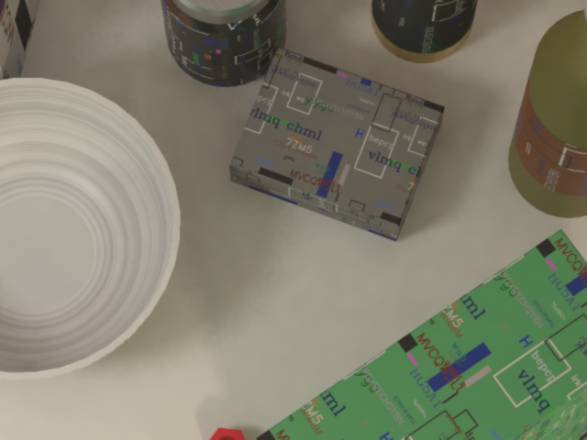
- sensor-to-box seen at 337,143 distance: 124 cm
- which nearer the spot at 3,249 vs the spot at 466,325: the spot at 466,325
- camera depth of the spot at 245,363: 124 cm
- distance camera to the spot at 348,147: 124 cm
